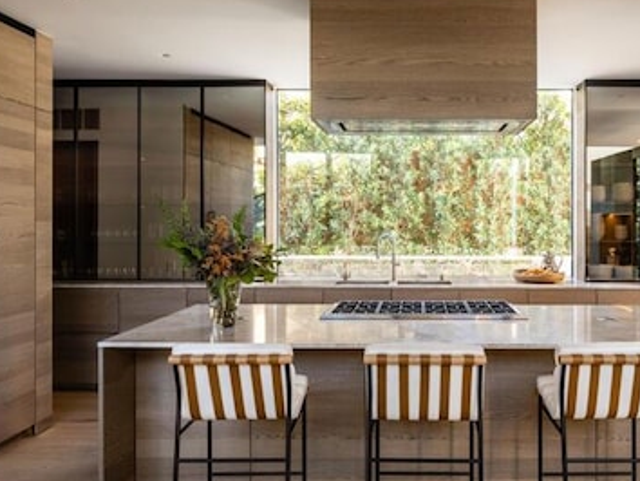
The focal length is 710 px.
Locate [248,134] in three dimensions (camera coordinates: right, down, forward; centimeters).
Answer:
(-65, -98, 674)

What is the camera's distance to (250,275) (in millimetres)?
3651

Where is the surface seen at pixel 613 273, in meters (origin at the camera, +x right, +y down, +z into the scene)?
(2.65, 0.30, 6.16)

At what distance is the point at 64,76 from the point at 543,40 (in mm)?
4219

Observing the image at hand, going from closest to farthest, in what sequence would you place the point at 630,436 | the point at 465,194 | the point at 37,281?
the point at 630,436
the point at 37,281
the point at 465,194

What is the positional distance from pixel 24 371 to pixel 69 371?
1410mm

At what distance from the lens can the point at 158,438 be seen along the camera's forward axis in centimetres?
369

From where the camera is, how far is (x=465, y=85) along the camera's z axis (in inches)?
155

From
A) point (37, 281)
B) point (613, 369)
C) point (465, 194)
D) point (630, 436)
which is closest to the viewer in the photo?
point (613, 369)

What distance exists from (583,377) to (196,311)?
235 cm

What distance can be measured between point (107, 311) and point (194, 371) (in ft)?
11.8

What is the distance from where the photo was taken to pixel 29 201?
500 centimetres

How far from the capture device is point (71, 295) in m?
6.30

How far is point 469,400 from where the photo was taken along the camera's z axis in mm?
2794

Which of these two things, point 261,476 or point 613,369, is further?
point 261,476

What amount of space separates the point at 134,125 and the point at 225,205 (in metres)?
1.07

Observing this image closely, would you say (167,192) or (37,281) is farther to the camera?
(167,192)

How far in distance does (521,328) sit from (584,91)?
3.61 m

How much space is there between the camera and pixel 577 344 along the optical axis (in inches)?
110

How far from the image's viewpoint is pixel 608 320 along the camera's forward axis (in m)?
3.64

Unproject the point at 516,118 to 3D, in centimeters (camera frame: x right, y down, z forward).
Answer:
(111, -69, 390)

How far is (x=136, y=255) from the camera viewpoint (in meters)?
6.69
